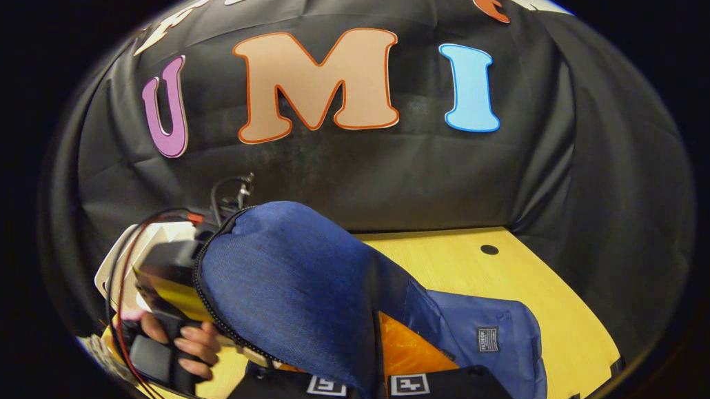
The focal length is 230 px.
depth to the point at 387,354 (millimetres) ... 78
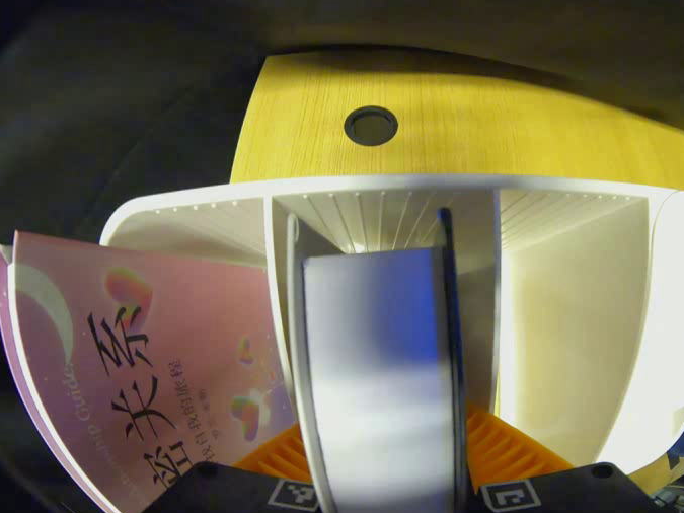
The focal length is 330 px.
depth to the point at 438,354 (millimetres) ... 68
